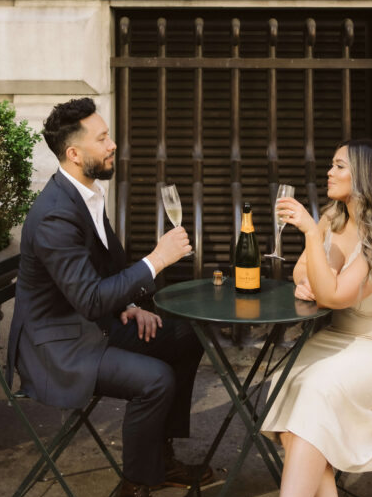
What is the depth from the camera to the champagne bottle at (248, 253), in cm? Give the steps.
Opposite edges: (248, 202), (247, 293)
Physical size across the view ≈ 38.1 cm
Size in pixels = √((248 - 247)² + (293 - 202)²) = 91 px
Focal length ≈ 920 px
Depth = focal length × physical size / size in pixels = 920 × 38.1 / 91 = 385.2 cm
